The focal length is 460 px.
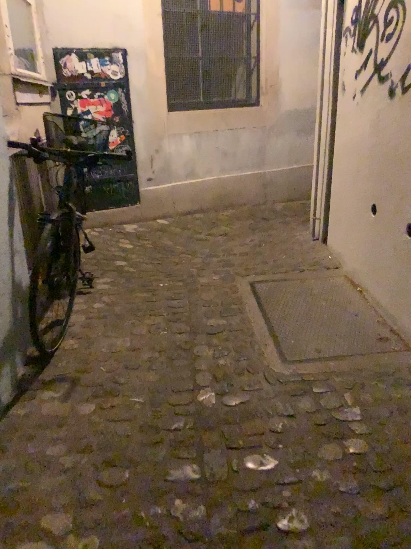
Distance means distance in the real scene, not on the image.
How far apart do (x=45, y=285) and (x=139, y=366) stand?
589 millimetres

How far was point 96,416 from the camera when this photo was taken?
187cm

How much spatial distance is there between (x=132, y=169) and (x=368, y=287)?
7.37ft

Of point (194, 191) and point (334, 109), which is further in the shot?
point (194, 191)

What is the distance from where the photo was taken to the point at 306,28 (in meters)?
4.38

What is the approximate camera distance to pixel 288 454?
1.68 metres

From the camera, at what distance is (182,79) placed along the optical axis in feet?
13.4

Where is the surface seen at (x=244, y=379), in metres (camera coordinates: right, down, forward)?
(0.18, 0.50, 2.08)

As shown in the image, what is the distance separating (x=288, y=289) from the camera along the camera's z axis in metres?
2.82

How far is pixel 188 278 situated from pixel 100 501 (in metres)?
1.72

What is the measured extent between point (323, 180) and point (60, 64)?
2.16m

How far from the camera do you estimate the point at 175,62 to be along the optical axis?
13.2 feet

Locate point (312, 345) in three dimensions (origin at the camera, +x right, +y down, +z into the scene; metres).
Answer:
(0.54, 0.38, 2.27)

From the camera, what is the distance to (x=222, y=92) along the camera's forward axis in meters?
4.38

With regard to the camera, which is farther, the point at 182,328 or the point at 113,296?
the point at 113,296

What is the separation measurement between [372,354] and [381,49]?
5.03 feet

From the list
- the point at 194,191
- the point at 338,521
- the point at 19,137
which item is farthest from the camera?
the point at 194,191

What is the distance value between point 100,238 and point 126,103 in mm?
1127

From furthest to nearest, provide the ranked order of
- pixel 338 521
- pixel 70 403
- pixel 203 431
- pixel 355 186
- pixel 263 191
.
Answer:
pixel 263 191 → pixel 355 186 → pixel 70 403 → pixel 203 431 → pixel 338 521

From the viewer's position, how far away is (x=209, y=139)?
4352mm

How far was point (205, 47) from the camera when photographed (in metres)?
4.15

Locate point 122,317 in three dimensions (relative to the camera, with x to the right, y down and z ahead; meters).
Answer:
(-0.47, 0.28, 2.60)

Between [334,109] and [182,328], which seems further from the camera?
[334,109]
